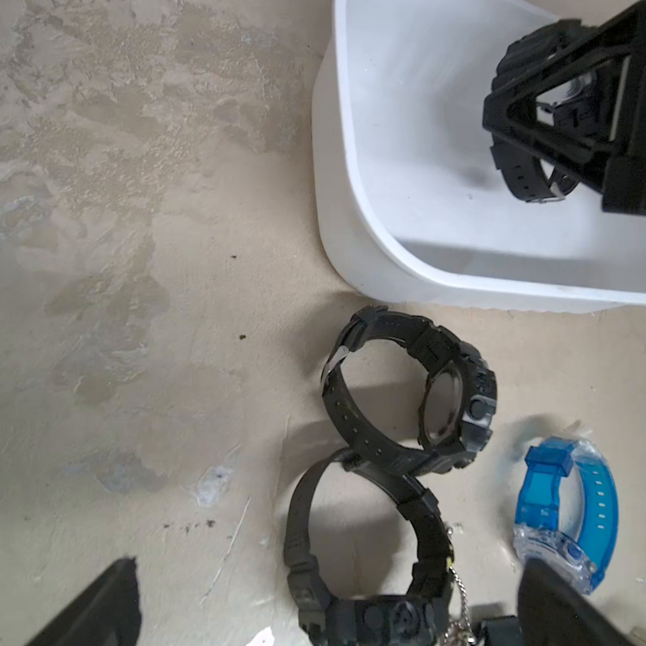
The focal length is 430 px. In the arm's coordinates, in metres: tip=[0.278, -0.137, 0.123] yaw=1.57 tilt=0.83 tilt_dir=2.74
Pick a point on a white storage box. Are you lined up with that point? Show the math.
White storage box: at (430, 234)
Spot straight below the gripper: (237, 521)
Gap right in the image ~ 0.106 m
Gap up in the image ~ 0.148 m
Image right, in the arm's axes = (cos(yaw), sin(yaw)) = (cos(1.57), sin(1.57)) = (0.001, 1.000)
Image up, in the arm's axes = (-sin(yaw), cos(yaw)) = (-1.000, 0.001)
Move = gap right * image right + gap up * image up = 0.106 * (0.001, 1.000) + 0.148 * (-1.000, 0.001) = (-0.148, 0.106) m
Target = tip + move = (0.278, -0.137) + (-0.148, 0.106) = (0.130, -0.031) m
Distance to move = sqrt((-0.148)**2 + 0.106**2) = 0.182 m
Lined up (within 0.02 m)? 0.182 >= 0.02, so no
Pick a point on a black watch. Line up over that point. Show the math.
Black watch: at (456, 428)
Spot straight below the gripper: (237, 521)
Gap right in the image ~ 0.084 m
Gap up in the image ~ 0.036 m
Image right, in the arm's axes = (cos(yaw), sin(yaw)) = (cos(1.57), sin(1.57)) = (0.001, 1.000)
Image up, in the arm's axes = (-sin(yaw), cos(yaw)) = (-1.000, 0.001)
Move = gap right * image right + gap up * image up = 0.084 * (0.001, 1.000) + 0.036 * (-1.000, 0.001) = (-0.036, 0.084) m
Target = tip + move = (0.278, -0.137) + (-0.036, 0.084) = (0.242, -0.053) m
Distance to move = sqrt((-0.036)**2 + 0.084**2) = 0.091 m
Lined up already (within 0.02 m)? 0.091 >= 0.02, so no
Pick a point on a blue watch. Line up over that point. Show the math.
Blue watch: at (579, 556)
Spot straight below the gripper: (237, 521)
Gap right in the image ~ 0.162 m
Gap up in the image ~ -0.019 m
Image right, in the arm's axes = (cos(yaw), sin(yaw)) = (cos(1.57), sin(1.57)) = (0.001, 1.000)
Image up, in the arm's axes = (-sin(yaw), cos(yaw)) = (-1.000, 0.001)
Move = gap right * image right + gap up * image up = 0.162 * (0.001, 1.000) + (-0.019) * (-1.000, 0.001) = (0.019, 0.162) m
Target = tip + move = (0.278, -0.137) + (0.019, 0.162) = (0.297, 0.025) m
Distance to move = sqrt(0.019**2 + 0.162**2) = 0.163 m
Lined up already (within 0.02 m)? 0.163 >= 0.02, so no
